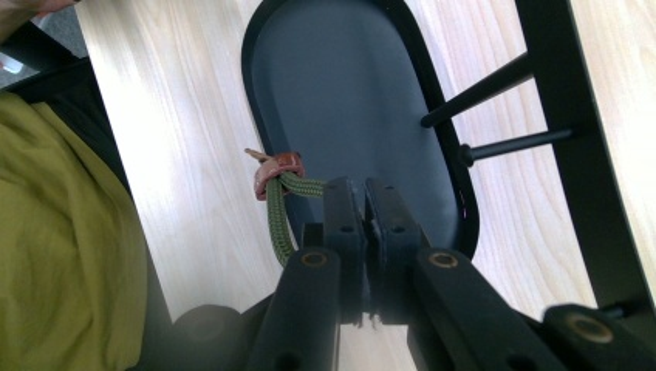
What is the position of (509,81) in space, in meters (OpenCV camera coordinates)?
(0.085, -0.049, 0.156)

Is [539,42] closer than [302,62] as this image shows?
Yes

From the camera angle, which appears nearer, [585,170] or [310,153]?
[585,170]

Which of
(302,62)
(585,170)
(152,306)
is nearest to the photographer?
(585,170)

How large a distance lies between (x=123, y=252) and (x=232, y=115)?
0.203m

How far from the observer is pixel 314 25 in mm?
300

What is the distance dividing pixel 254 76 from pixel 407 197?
17.6 cm

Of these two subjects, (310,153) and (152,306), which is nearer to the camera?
(310,153)

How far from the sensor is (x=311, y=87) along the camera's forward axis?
30.3 cm

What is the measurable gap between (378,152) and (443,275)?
24.6cm

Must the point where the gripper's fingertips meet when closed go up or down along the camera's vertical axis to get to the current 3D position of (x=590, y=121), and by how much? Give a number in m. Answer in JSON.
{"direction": "up", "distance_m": 0.028}

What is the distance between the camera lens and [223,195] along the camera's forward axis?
30.9 cm

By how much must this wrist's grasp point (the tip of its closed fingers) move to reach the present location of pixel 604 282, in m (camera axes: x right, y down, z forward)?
(0.092, 0.029, 0.010)

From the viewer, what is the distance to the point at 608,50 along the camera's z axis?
30.3 centimetres

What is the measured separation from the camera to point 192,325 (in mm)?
57

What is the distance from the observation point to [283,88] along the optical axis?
0.303 m

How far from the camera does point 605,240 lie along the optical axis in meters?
0.118

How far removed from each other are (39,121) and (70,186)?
8.9 centimetres

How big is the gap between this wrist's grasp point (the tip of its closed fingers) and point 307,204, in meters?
0.198

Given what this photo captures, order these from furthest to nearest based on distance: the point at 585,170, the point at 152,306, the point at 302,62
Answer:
the point at 152,306
the point at 302,62
the point at 585,170

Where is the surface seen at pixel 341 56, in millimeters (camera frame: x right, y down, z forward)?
(12, -116, 302)

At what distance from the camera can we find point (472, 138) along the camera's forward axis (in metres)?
0.308

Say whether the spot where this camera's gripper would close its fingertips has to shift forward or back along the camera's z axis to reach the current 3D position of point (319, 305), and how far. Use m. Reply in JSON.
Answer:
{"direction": "back", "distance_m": 0.055}

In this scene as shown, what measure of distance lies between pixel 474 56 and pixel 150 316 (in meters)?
0.436

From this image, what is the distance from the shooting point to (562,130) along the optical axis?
0.400 ft

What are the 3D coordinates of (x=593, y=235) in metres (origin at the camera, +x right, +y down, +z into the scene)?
(0.098, 0.019, 0.123)

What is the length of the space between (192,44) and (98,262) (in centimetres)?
24.3
